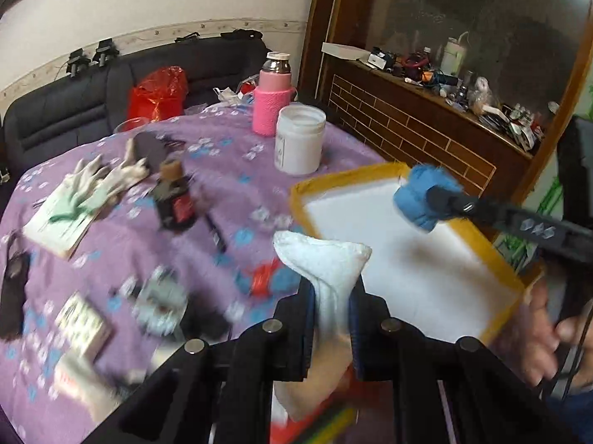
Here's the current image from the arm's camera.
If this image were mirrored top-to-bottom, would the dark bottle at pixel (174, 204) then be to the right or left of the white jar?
left
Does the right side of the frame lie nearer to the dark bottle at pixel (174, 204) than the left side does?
no
